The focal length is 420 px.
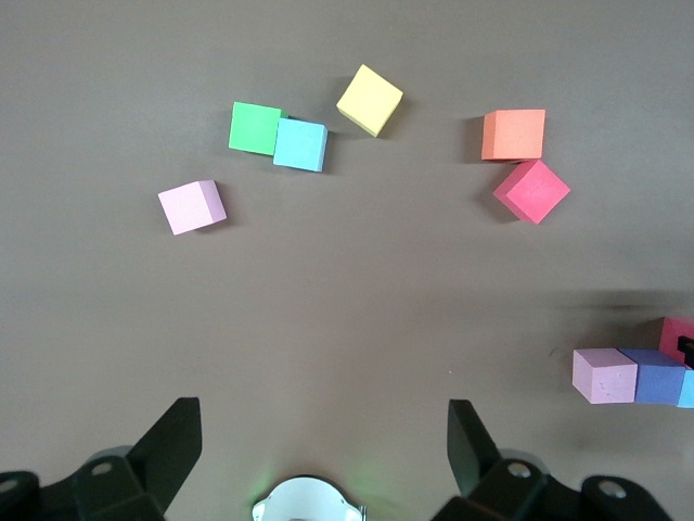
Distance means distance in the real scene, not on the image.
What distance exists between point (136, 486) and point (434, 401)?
25.27 inches

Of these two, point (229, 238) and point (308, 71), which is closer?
point (308, 71)

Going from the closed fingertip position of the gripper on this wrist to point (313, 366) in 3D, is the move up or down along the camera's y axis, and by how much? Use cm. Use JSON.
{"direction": "down", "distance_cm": 10.1}

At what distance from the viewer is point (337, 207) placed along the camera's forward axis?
624 mm

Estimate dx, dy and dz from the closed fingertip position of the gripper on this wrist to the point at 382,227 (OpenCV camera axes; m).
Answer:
(0.058, -0.118, 0.464)

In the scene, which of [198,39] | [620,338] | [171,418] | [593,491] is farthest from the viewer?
[620,338]

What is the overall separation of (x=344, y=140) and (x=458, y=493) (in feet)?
2.021

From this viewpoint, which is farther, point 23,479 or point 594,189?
point 594,189

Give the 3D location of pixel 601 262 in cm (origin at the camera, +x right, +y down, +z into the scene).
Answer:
(37.6, -0.5, 62.6)

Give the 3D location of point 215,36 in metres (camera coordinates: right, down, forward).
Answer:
(-0.188, -0.318, 0.580)

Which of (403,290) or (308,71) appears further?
(403,290)

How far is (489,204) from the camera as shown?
2.015 feet

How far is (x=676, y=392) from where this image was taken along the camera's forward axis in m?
0.600

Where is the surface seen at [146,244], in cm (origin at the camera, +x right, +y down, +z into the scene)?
(-31.5, -3.2, 64.8)

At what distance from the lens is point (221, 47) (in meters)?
0.583

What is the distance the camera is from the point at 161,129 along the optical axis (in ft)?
2.000

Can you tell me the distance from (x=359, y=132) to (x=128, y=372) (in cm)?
54.0

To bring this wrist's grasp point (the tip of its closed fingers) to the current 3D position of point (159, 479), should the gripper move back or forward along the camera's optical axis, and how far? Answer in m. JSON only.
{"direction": "back", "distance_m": 0.044}

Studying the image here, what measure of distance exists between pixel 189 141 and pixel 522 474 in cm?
62.5

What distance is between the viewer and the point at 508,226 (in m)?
0.620

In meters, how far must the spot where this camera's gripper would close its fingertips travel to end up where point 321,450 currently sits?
0.606

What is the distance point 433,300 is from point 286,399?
0.958ft

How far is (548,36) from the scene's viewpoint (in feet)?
1.847

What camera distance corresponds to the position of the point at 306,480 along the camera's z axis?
2.343ft

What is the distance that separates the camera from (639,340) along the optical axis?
650 millimetres

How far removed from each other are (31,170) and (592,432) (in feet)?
3.205

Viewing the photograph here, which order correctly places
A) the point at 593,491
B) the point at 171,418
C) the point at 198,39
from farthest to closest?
the point at 198,39, the point at 171,418, the point at 593,491
